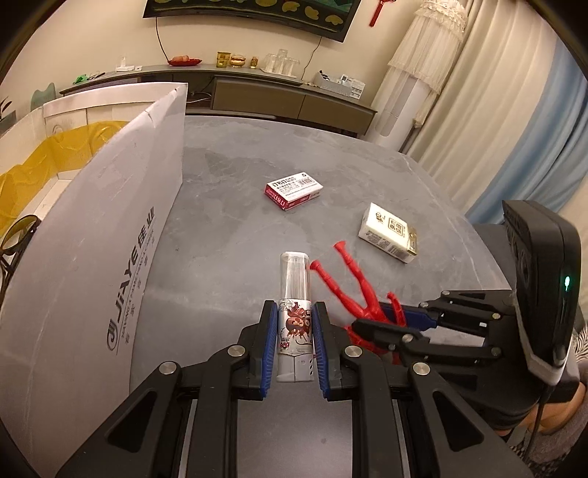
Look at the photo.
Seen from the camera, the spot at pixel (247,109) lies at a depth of 121.0 cm.
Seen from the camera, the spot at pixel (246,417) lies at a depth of 11.7 cm.
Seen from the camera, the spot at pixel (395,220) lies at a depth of 27.1 cm.
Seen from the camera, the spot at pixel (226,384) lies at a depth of 6.1 cm.
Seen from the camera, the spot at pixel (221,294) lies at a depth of 17.1 cm.
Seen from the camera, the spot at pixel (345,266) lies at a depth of 22.9 cm.
